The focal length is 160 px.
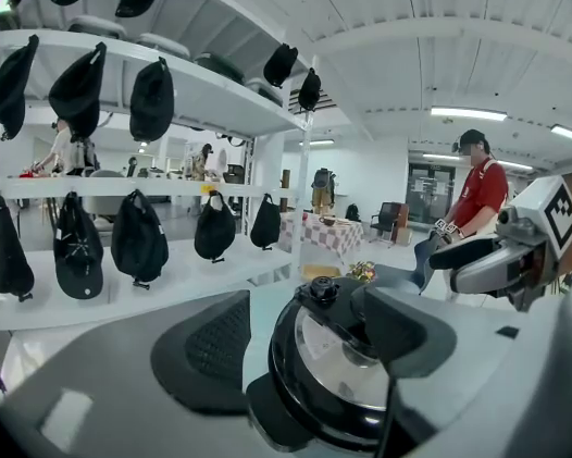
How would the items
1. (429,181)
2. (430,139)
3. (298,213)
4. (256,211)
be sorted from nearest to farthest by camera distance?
(298,213) < (256,211) < (430,139) < (429,181)

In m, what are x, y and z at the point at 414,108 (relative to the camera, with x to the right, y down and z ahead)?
(2.398, -2.261, 2.038)

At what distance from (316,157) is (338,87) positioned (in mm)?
2575

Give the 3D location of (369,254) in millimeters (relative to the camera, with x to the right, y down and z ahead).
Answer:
(1577, 510, 2909)

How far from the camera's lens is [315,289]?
0.203 meters

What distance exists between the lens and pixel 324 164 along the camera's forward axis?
14.593 ft

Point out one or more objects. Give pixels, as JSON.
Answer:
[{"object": "red shirt", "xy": [483, 190]}]

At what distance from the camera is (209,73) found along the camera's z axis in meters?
0.432

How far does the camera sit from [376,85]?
1.803 m

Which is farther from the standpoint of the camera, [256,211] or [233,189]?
[256,211]

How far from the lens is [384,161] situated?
3.535 meters

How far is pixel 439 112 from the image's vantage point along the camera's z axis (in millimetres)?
1413

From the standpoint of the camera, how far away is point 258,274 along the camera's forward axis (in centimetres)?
88.8

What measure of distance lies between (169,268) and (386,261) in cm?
295.1

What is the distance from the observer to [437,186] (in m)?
3.332

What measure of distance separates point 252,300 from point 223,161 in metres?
3.664

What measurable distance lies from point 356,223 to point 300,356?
151.3cm

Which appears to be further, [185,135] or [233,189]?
[185,135]
